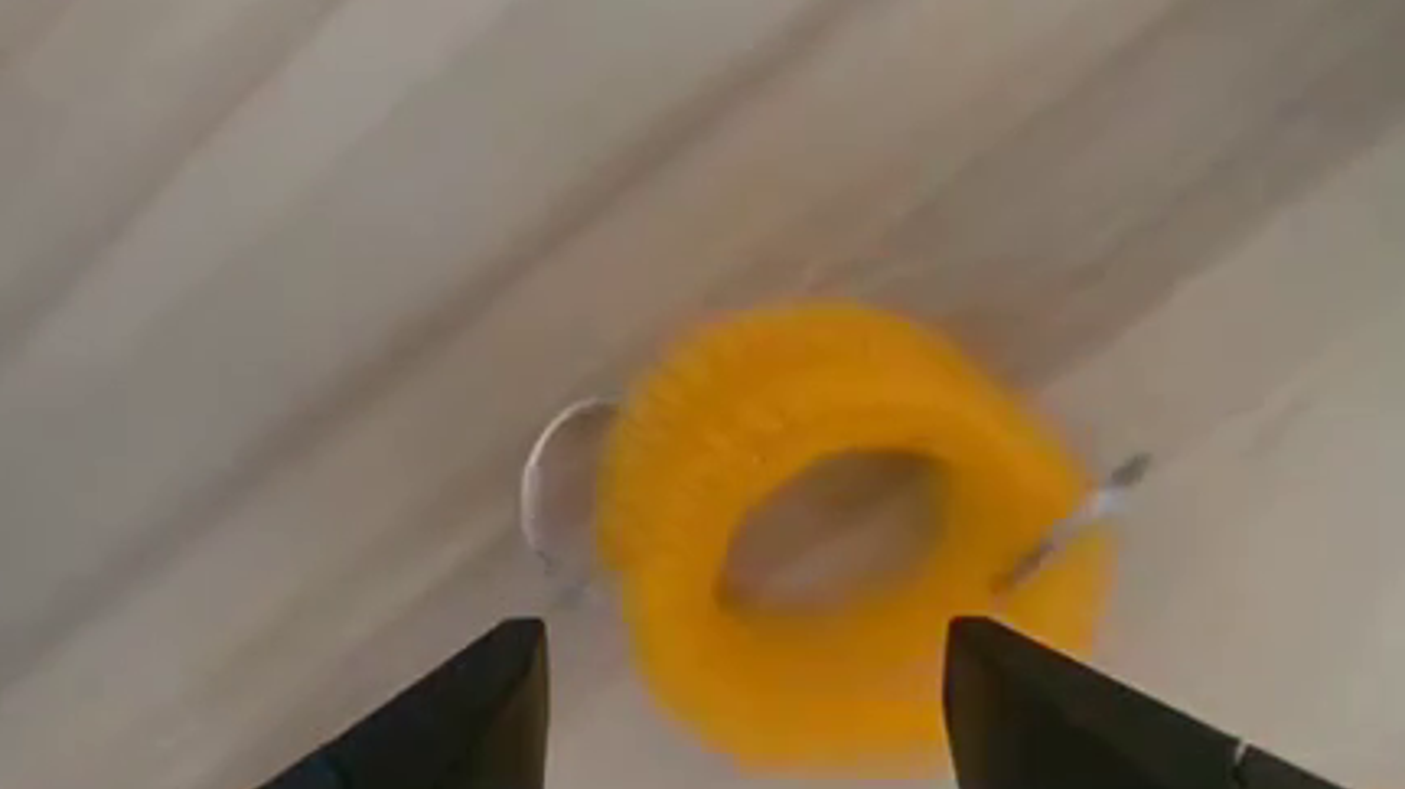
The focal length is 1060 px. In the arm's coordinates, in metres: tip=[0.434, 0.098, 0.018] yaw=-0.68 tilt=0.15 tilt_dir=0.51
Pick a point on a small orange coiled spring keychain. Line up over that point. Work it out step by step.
Small orange coiled spring keychain: pixel (845, 529)
Going straight down, the gripper lands at: (737, 624)
Error right in the picture ≈ 0.014 m
Error up in the picture ≈ 0.010 m
Picture right, in the arm's axes = (cos(yaw), sin(yaw)) = (cos(-0.68), sin(-0.68)) = (0.778, -0.629)
Picture up, in the arm's axes = (-sin(yaw), cos(yaw)) = (0.629, 0.778)
Move = error right · picture right + error up · picture up = 0.014 · (0.778, -0.629) + 0.010 · (0.629, 0.778) = (0.017, -0.001) m
Goal = tip + move = (0.434, 0.098) + (0.017, -0.001) = (0.451, 0.097) m
Length of the move = √(0.017² + (-0.001)²) = 0.017 m
Lined up to begin with (within 0.02 m)? 0.017 < 0.02, so yes
